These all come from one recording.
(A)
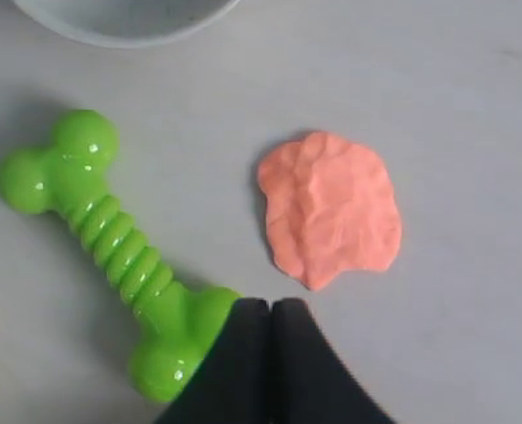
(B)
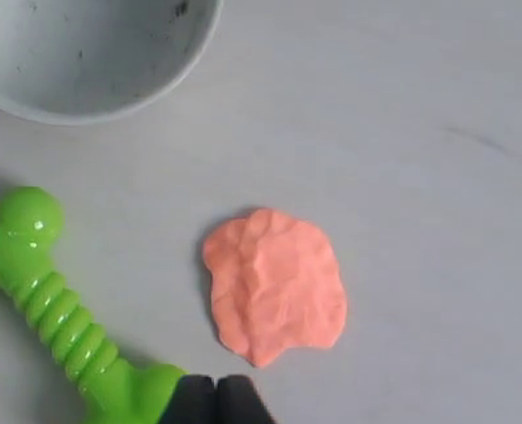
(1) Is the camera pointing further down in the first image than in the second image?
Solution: Yes.
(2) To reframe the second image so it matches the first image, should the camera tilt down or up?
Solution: Down.
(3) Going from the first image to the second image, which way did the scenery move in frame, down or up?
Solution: Down.
